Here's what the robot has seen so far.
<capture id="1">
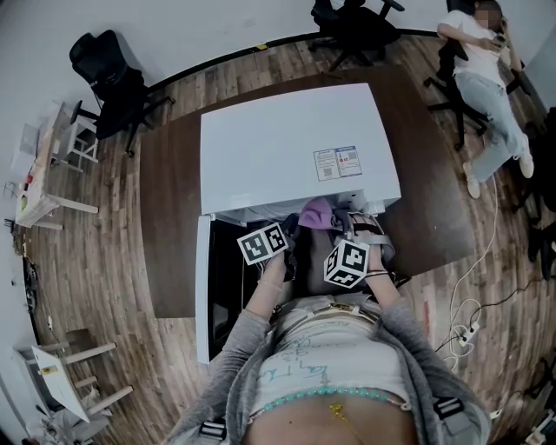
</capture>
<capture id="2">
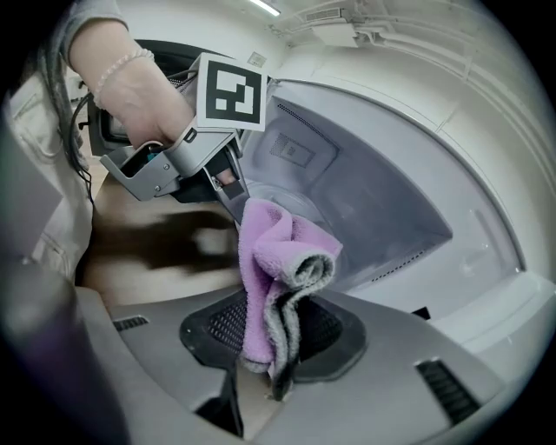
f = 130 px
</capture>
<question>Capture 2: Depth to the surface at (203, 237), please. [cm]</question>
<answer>Approximately 20.8 centimetres.</answer>
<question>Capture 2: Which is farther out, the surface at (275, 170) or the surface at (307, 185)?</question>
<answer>The farther one is the surface at (307, 185).</answer>
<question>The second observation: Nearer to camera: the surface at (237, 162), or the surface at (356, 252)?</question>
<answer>I'd say the surface at (237, 162).</answer>
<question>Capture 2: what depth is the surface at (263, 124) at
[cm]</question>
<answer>Roughly 11.0 centimetres.</answer>
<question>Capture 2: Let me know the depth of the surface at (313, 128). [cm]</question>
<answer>Maybe 25.4 centimetres.</answer>
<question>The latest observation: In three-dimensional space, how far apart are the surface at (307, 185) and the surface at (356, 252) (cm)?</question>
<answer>That's roughly 24.6 centimetres.</answer>
